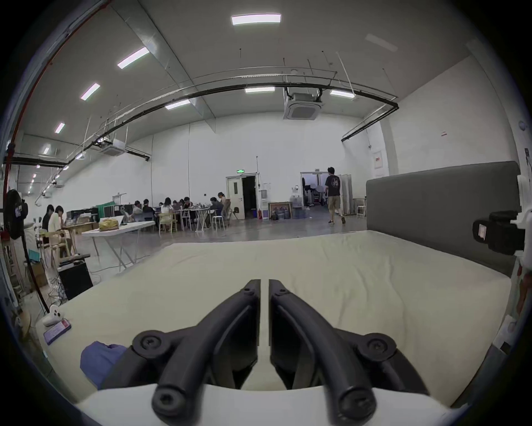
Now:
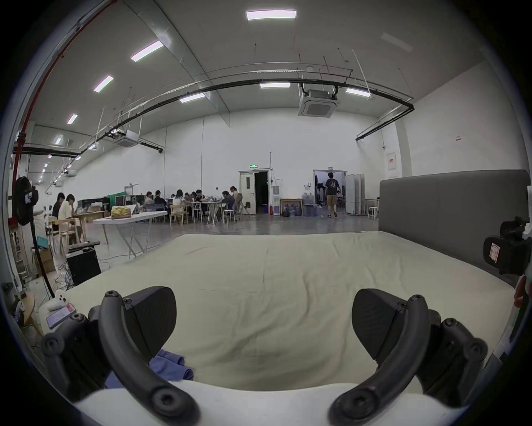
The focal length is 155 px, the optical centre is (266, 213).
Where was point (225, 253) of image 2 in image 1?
[214, 261]
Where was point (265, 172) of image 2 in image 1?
[252, 177]
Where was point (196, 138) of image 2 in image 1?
[182, 145]
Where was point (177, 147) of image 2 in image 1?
[164, 154]
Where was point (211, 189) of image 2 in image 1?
[199, 196]
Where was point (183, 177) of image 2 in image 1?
[171, 184]
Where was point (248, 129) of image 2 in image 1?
[234, 134]
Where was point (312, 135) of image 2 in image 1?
[297, 138]
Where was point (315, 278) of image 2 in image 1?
[304, 282]
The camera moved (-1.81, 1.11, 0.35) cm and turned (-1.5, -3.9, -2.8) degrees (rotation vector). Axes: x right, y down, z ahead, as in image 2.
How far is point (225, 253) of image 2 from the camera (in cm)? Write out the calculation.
Same point in image 1: (214, 261)
Lens distortion: small
With the camera's turn undone = (214, 261) rotated by (1.5, 3.9, 2.8) degrees = (224, 253)
Parallax in x = 224 − 225 = -1 px, too small to triangulate
Depth ≈ 87.8 cm
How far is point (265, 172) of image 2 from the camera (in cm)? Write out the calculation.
Same point in image 1: (252, 177)
Lens distortion: small
With the camera's turn undone = (252, 177) rotated by (1.5, 3.9, 2.8) degrees = (264, 172)
Parallax in x = 264 − 265 = -1 px, too small to triangulate
Depth ≈ 772.3 cm
